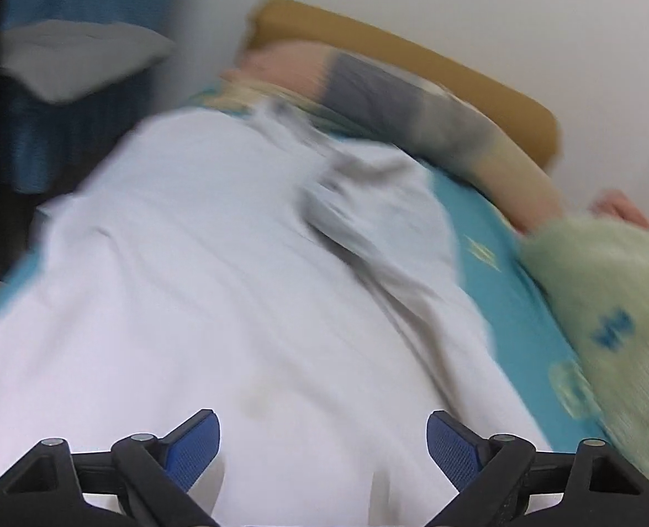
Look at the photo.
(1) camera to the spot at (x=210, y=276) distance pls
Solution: Approximately 27 centimetres.
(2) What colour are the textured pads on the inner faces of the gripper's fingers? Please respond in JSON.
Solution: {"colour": "blue"}
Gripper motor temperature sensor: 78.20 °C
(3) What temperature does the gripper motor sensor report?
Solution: The gripper motor sensor reports a temperature of 78.20 °C.
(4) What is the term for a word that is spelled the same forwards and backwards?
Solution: A palindrome
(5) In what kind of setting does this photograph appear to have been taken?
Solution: A bedroom
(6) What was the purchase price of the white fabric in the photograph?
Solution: The photograph cannot show its price.
